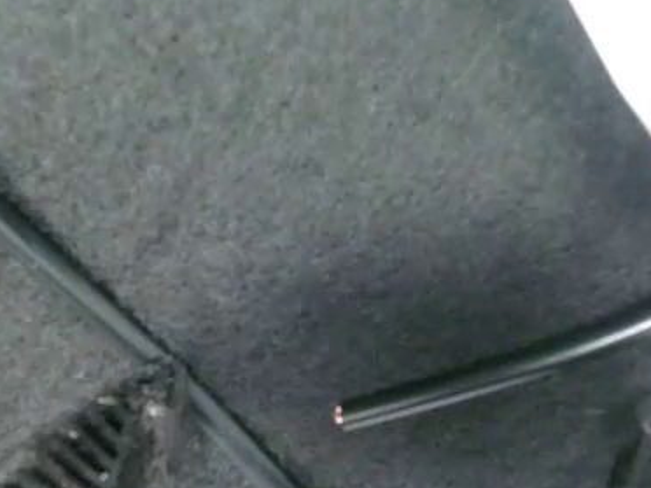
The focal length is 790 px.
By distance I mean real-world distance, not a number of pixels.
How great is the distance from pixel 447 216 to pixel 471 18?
0.082 ft

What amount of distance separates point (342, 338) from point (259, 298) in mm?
13

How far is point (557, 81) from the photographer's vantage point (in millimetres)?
100

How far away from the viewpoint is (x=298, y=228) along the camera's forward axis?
0.106 m

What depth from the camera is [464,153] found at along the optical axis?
0.103 meters

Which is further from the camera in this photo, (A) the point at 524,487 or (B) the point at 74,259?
(A) the point at 524,487

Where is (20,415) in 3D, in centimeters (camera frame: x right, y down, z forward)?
(-4.6, 2.6, 11.5)

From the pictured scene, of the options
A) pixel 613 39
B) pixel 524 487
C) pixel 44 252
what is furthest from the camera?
pixel 524 487

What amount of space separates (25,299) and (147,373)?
2.0cm

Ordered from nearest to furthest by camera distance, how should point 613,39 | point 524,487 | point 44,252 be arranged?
point 613,39
point 44,252
point 524,487

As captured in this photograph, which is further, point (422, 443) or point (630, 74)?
point (422, 443)

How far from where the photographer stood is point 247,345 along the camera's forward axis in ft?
0.370

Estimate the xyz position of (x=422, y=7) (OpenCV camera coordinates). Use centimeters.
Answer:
(1.1, -2.7, 9.5)

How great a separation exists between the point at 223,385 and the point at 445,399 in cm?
3.3

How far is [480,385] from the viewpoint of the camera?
11.8 centimetres

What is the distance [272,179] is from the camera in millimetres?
103

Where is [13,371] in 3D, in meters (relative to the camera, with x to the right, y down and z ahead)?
(-0.046, 0.019, 0.112)

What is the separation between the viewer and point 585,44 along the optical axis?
99mm

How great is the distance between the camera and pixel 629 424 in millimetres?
124

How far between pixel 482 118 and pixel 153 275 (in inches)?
1.86

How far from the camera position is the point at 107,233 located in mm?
104

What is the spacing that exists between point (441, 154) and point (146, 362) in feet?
0.165
